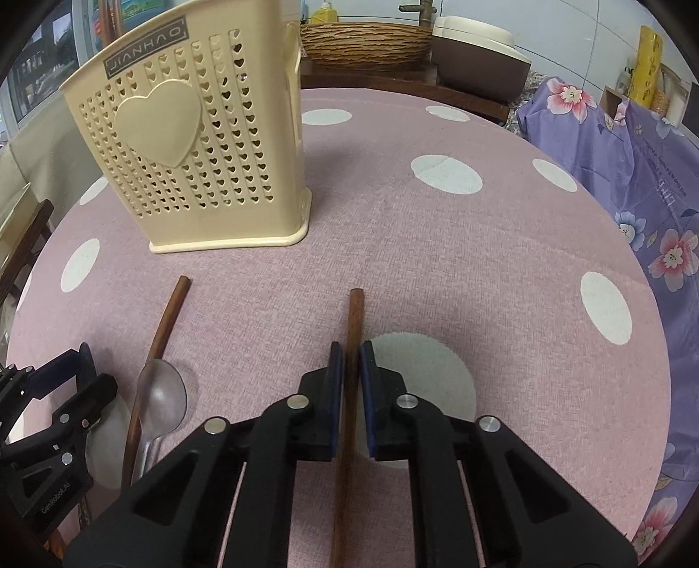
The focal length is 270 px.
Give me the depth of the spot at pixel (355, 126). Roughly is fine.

29 centimetres

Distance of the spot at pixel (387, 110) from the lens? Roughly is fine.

33 centimetres

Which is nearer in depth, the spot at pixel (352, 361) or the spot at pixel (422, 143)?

The spot at pixel (352, 361)

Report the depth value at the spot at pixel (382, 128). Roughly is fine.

28 centimetres

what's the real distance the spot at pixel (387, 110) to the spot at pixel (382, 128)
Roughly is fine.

7 centimetres

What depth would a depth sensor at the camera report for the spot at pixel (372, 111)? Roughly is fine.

32 centimetres

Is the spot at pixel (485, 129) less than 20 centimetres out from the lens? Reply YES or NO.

NO

